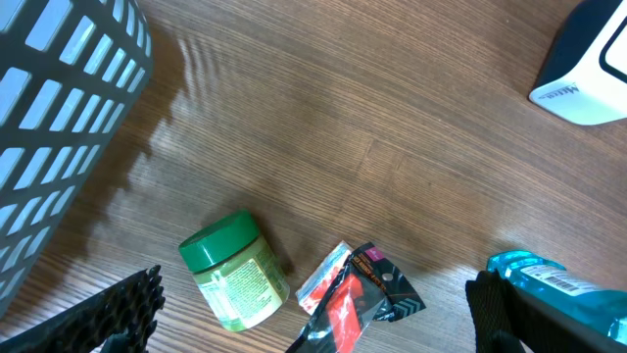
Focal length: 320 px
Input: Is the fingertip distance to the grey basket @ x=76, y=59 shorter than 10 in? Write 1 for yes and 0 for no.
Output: 1
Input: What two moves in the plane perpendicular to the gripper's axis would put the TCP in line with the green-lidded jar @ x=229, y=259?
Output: 2.5 in left; 3.6 in down
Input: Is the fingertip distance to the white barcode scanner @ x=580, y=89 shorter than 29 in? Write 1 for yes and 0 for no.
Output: 1
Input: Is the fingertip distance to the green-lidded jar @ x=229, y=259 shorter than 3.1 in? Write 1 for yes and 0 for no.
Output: 0
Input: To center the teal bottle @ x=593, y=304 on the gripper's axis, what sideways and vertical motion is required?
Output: 8.0 in right; 4.4 in down
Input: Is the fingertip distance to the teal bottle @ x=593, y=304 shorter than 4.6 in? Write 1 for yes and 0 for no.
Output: 0
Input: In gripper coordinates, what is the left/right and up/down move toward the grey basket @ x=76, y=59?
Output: 4.6 in left; 2.2 in up
